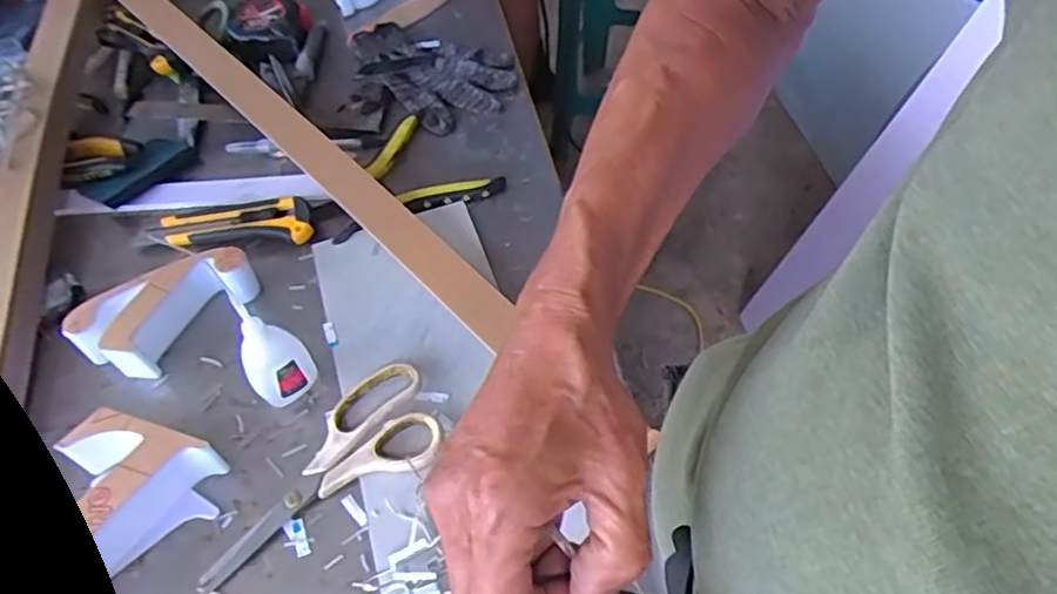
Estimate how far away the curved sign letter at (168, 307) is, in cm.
58.8
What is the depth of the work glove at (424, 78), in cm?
77.7
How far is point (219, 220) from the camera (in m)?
0.637
